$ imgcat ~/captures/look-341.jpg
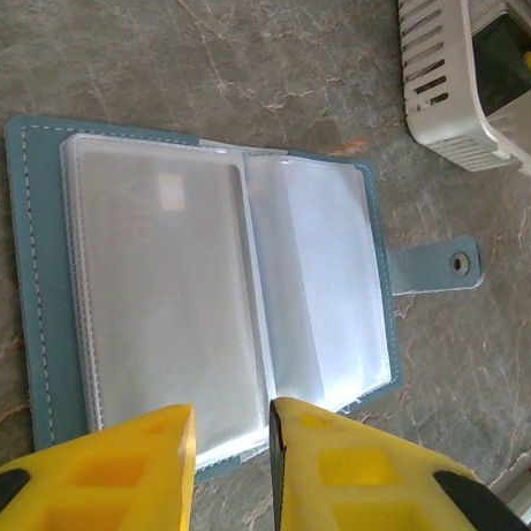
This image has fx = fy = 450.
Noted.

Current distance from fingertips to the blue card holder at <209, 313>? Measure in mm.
approximately 46 mm
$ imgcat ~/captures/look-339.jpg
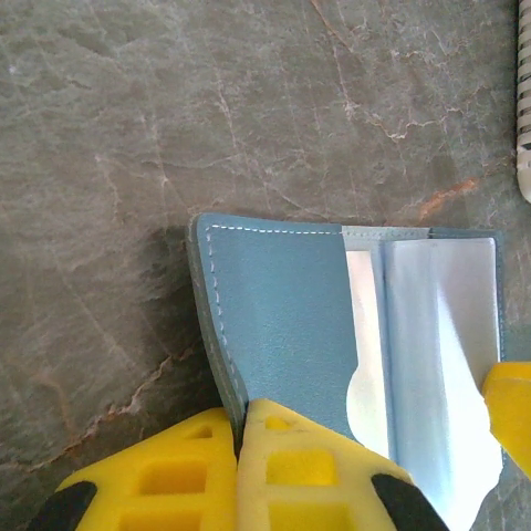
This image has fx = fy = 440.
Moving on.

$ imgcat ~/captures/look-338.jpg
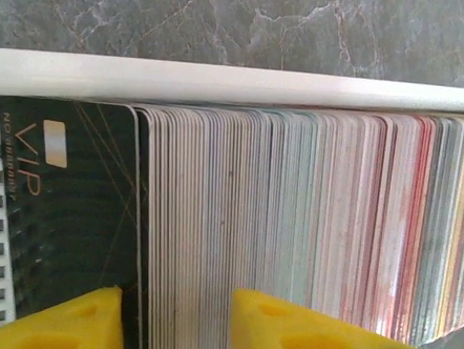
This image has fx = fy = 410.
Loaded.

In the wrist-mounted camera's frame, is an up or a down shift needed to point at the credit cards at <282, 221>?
up
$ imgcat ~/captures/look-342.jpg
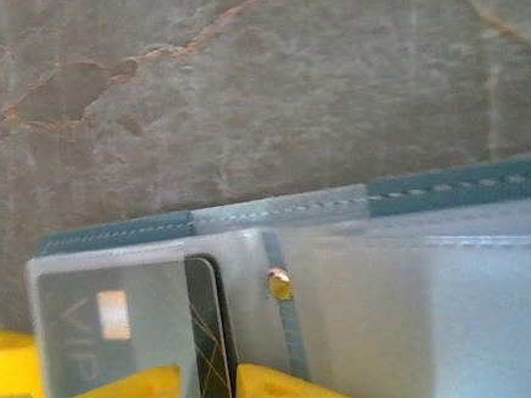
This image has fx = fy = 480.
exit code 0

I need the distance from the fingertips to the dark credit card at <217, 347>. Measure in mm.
approximately 8 mm
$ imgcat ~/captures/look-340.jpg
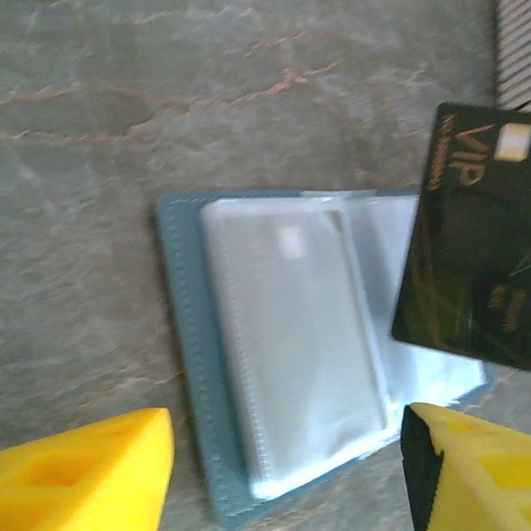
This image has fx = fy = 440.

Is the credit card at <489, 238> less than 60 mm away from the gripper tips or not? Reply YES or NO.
NO
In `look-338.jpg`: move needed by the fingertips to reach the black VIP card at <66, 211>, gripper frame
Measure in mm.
left 25 mm / up 23 mm / forward 5 mm
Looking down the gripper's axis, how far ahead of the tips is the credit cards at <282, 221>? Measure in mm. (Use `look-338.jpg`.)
approximately 13 mm
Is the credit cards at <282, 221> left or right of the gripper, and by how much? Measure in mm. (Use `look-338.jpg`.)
right 24 mm
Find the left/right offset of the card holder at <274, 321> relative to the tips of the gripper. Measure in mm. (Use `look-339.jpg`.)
right 6 mm
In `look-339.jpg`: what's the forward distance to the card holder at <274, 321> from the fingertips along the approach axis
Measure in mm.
approximately 18 mm
